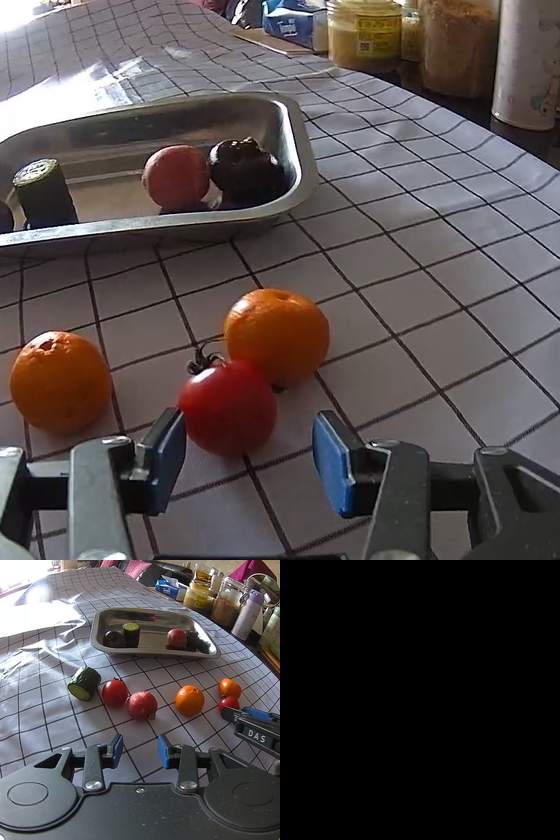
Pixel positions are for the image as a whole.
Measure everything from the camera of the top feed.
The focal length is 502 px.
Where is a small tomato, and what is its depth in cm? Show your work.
Position in the image: (228, 408)
Opposite edges: (209, 368), (249, 453)
Apparent span = sqrt((249 - 209)^2 + (453 - 368)^2) = 94 px
Physical span: about 3.2 cm
Distance = focal length * physical span / apparent span = 502 * 3.2 / 94 = 17.1 cm
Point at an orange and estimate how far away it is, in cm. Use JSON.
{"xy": [277, 336], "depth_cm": 17.9}
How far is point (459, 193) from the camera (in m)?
0.299
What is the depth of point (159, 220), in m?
0.241
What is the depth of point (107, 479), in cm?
7.9
